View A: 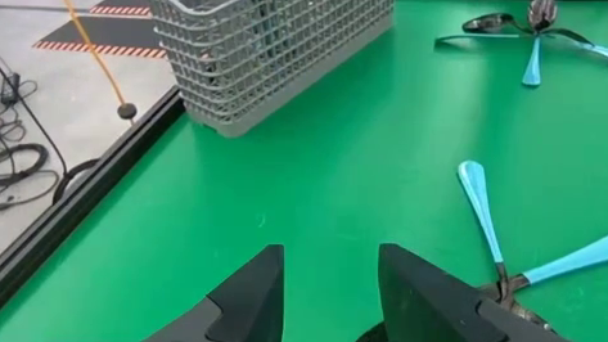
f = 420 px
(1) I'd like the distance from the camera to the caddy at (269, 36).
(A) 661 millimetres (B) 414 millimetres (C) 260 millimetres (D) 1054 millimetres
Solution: B
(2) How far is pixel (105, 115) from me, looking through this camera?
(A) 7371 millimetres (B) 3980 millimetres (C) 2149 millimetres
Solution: C
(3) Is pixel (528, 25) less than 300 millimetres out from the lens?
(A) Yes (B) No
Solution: B
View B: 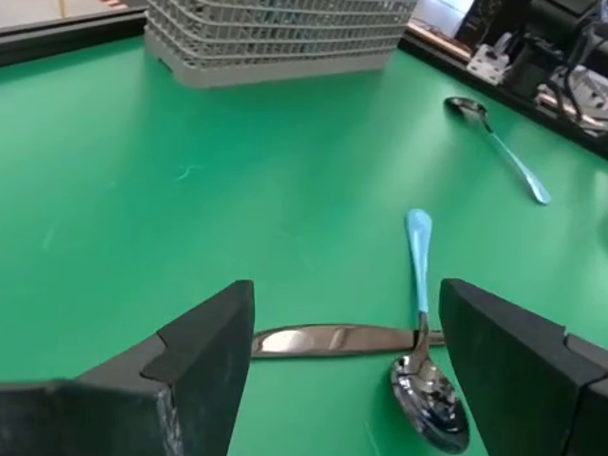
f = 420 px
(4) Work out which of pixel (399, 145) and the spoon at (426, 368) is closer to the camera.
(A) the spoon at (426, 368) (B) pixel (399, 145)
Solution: A
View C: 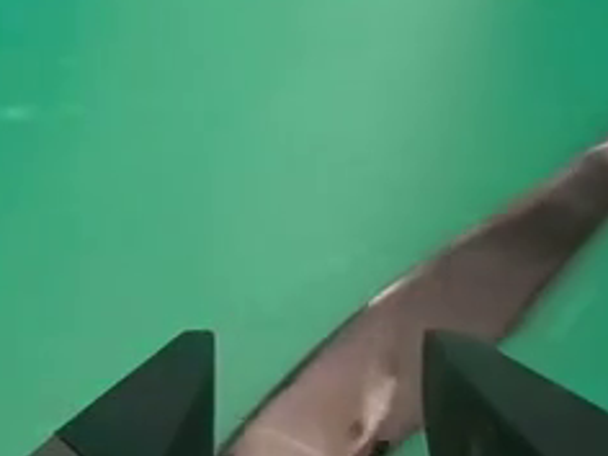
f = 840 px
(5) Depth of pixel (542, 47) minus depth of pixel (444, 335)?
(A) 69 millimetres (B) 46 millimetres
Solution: A
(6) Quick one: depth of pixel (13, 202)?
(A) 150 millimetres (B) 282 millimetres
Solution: A
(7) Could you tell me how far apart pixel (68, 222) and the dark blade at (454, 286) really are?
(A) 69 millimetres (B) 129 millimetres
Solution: A
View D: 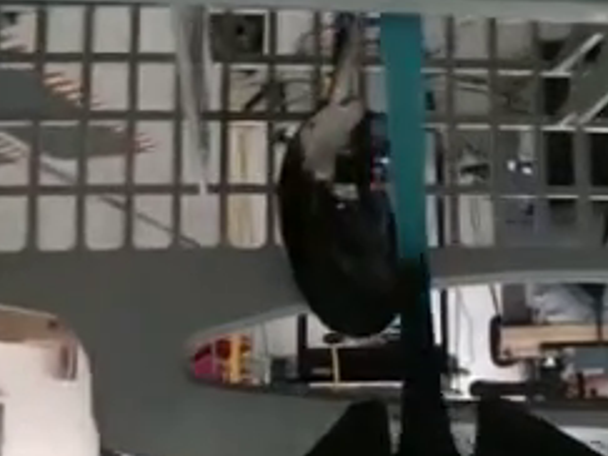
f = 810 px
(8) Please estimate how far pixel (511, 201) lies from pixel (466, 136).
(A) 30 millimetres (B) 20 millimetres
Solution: B
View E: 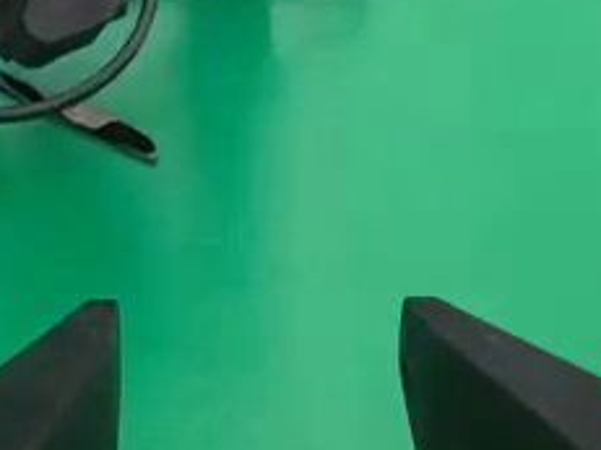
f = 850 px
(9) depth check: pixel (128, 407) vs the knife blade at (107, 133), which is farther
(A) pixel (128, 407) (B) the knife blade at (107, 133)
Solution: B
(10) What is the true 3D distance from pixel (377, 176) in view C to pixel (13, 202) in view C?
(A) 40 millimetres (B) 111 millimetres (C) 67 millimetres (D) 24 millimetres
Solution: C
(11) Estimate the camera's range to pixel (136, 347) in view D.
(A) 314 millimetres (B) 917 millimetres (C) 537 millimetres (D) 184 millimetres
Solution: D
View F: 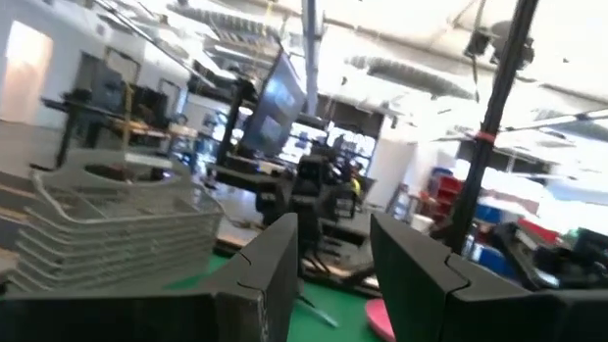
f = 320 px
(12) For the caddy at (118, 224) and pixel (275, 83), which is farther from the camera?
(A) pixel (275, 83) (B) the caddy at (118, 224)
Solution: A
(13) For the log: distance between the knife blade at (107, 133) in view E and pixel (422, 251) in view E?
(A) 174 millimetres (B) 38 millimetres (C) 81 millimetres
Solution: A
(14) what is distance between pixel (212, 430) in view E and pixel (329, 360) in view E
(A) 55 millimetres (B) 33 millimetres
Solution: A
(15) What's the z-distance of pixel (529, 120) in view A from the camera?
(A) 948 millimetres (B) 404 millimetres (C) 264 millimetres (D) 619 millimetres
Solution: B
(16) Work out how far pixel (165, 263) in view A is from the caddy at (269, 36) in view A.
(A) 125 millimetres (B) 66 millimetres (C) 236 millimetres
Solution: C
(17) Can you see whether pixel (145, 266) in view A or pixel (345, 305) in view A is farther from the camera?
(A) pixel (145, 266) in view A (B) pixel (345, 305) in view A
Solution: A
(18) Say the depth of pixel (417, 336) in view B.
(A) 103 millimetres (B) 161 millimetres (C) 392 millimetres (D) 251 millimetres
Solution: D
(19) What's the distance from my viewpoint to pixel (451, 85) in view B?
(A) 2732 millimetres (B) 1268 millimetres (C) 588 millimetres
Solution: C
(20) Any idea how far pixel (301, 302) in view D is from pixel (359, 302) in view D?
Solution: 16 millimetres.
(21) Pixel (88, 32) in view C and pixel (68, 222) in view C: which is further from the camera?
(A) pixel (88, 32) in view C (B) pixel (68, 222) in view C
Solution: A
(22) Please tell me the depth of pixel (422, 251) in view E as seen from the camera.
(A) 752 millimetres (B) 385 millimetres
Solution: B
